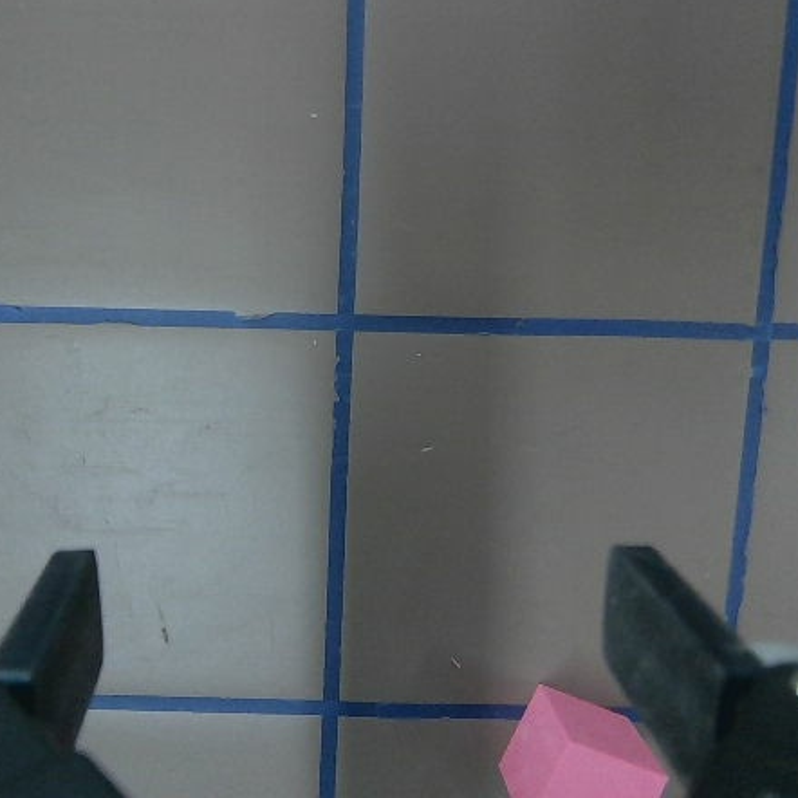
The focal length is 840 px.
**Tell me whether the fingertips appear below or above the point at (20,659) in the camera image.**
above

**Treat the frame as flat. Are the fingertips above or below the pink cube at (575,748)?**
above

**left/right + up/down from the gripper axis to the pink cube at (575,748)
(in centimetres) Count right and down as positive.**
(+13.4, +22.3)

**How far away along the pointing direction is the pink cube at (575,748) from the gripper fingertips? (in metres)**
0.252

